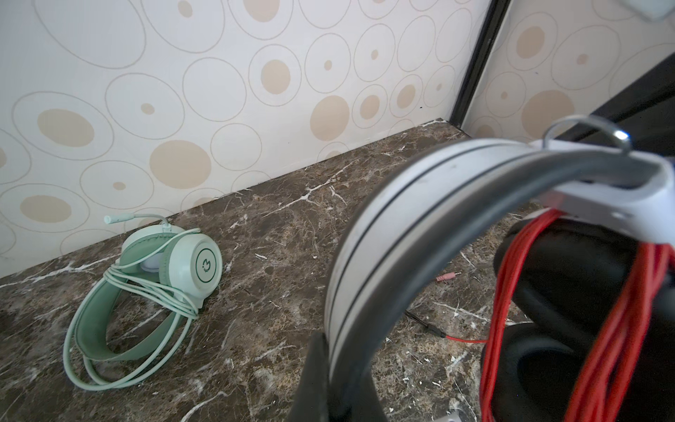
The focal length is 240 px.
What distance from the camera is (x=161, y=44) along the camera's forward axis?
1.152 ft

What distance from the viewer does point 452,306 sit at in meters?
0.384

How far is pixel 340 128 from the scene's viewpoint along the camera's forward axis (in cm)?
59.9

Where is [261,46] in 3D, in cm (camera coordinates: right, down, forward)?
(-12.8, -26.8, 41.2)

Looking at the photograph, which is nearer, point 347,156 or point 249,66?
point 249,66

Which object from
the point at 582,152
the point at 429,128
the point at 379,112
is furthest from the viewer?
the point at 429,128

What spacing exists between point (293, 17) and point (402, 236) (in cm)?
47.5

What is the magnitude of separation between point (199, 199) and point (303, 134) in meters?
0.275

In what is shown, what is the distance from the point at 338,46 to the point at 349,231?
19.57 inches

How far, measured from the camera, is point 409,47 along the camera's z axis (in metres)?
0.540

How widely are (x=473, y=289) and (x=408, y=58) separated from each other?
1.609 ft

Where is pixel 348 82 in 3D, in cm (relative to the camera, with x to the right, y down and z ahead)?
(3.0, -26.9, 52.9)

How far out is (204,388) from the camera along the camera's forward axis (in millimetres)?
326

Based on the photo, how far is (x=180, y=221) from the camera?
1.670 feet

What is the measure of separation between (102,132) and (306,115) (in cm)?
35.7

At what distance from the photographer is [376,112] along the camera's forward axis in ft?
2.028

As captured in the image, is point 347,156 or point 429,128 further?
point 429,128

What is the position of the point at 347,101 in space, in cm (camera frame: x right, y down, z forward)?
(3.0, -24.3, 55.8)

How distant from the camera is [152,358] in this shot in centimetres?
30.9

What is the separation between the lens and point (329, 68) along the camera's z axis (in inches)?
19.33

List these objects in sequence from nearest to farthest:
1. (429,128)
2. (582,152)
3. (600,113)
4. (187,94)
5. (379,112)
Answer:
(582,152) → (600,113) → (187,94) → (379,112) → (429,128)

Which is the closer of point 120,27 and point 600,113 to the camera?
point 600,113

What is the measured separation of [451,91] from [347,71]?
14.25 inches
